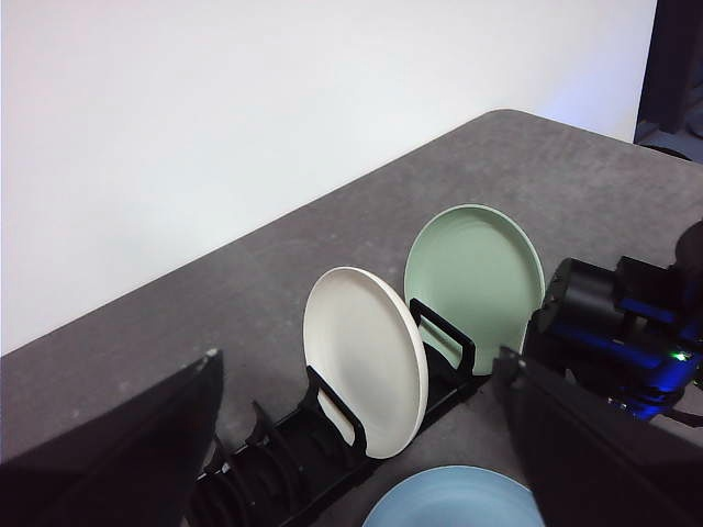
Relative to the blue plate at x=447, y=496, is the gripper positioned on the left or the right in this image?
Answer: Left
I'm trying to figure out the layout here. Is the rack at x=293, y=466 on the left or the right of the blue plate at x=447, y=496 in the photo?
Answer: Left
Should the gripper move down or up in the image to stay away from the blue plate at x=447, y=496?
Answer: Up
